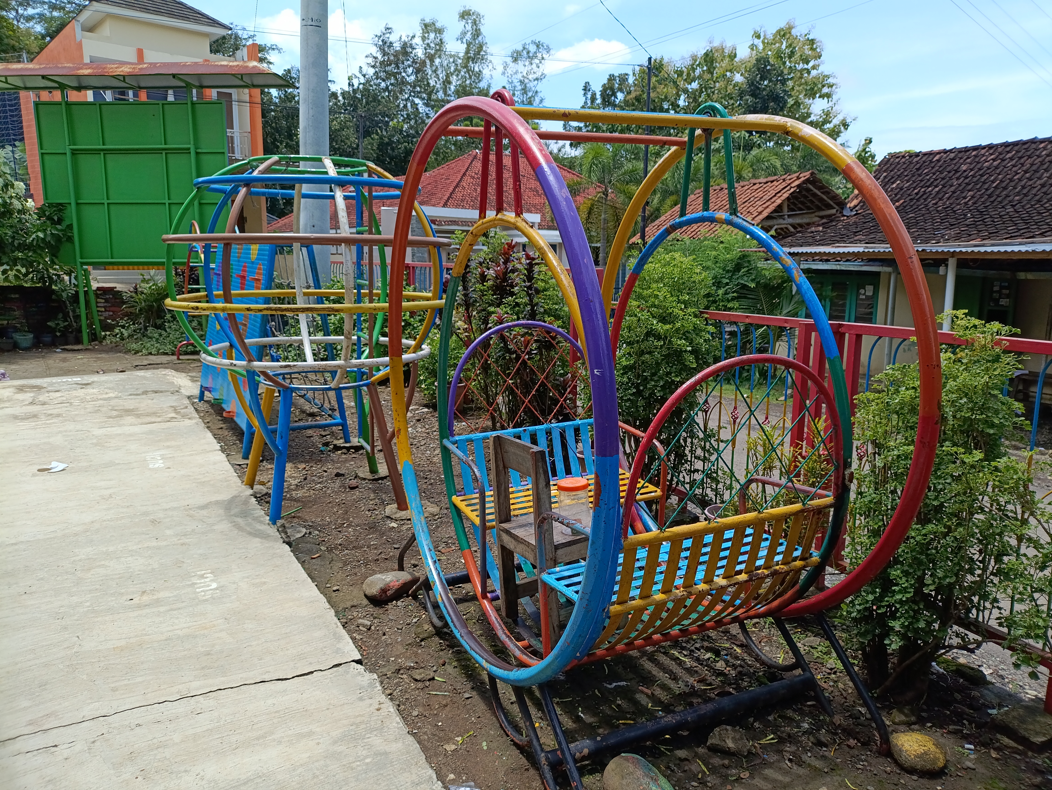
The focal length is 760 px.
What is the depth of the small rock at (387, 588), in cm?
324.9
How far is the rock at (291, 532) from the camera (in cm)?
391.8
